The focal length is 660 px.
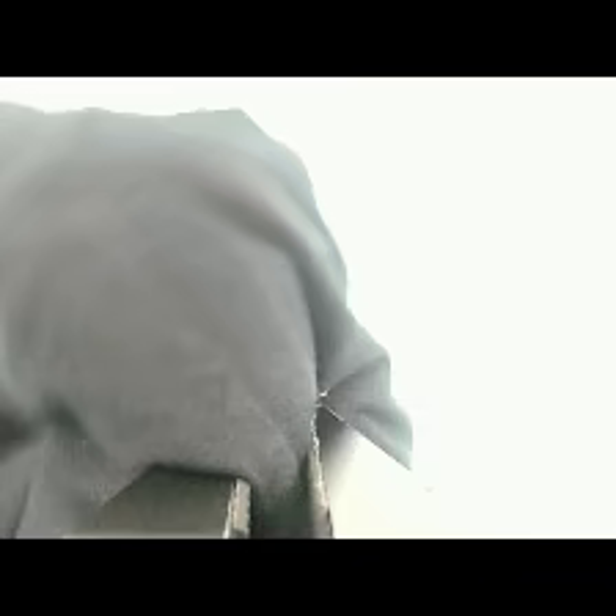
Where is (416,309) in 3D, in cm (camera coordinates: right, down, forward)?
(8.0, -0.6, 40.8)

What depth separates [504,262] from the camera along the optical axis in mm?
432

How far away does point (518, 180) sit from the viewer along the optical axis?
0.420 m

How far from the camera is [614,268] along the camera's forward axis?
0.481 m

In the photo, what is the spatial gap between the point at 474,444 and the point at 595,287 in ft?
0.479

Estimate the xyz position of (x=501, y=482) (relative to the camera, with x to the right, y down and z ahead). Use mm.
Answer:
(152, 116, 467)

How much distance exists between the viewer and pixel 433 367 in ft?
1.388

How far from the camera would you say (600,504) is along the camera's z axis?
523 millimetres

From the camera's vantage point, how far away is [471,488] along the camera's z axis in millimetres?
454

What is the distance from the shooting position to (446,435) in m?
0.439

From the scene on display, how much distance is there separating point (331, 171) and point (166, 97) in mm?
98

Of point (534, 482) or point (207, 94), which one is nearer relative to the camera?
point (207, 94)

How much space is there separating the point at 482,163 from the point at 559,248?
94mm

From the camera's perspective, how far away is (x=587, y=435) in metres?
0.502

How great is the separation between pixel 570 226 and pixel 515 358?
0.321ft

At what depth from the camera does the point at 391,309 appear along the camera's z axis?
40.0 centimetres

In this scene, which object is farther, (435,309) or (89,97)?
(435,309)

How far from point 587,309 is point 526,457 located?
0.116 metres

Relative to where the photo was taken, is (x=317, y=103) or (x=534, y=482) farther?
(x=534, y=482)

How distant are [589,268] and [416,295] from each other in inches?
5.95

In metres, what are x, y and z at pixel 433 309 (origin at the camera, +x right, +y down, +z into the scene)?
(0.091, -0.006, 0.414)
